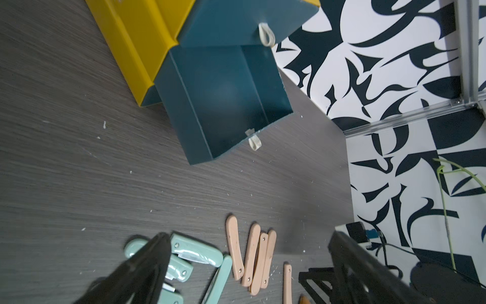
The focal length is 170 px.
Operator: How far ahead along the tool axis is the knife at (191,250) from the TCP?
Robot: approximately 10.2 centimeters
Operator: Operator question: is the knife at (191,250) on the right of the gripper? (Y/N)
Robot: N
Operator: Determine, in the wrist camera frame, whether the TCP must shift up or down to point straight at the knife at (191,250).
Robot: down
